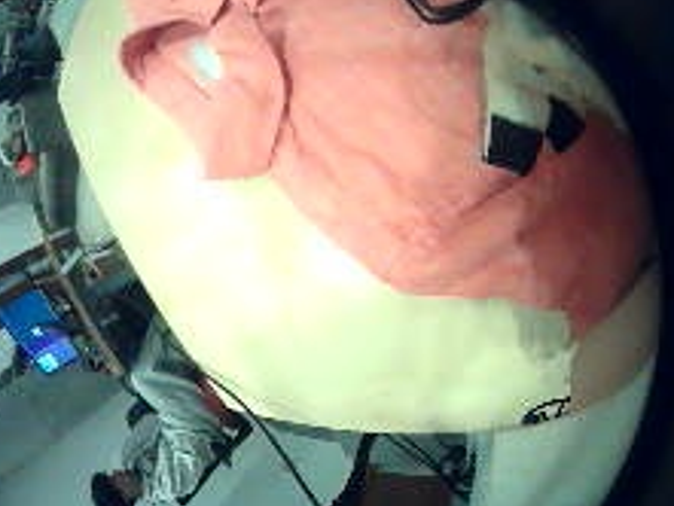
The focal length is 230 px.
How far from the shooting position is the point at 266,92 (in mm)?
123

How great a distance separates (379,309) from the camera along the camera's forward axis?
164mm

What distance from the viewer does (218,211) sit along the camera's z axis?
178 mm

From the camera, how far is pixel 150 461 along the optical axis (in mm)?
577

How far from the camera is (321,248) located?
0.162m

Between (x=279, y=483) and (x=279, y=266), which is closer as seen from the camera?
(x=279, y=266)

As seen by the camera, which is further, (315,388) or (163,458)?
(163,458)

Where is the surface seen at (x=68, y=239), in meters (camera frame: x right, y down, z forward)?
(-4.319, -0.477, 2.069)

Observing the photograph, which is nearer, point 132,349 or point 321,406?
point 321,406

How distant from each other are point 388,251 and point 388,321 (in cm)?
5.4

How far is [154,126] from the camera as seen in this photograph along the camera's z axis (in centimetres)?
16.3

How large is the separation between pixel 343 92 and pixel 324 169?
0.046m

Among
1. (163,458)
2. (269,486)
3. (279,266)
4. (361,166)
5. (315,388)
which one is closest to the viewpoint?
(361,166)

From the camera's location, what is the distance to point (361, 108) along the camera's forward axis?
0.122 m

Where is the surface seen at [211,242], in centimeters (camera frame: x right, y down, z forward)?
(-11.5, -1.3, 19.3)

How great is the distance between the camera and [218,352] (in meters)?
0.262

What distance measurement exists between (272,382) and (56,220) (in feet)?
13.611

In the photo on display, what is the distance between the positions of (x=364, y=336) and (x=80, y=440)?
2.494m

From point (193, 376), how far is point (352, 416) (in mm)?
1080

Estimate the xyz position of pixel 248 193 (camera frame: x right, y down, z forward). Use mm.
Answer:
(-64, -47, 164)

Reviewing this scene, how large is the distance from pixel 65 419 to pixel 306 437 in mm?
2231

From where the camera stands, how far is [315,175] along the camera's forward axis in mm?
140

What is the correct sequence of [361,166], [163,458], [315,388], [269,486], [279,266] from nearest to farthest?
[361,166]
[279,266]
[315,388]
[163,458]
[269,486]
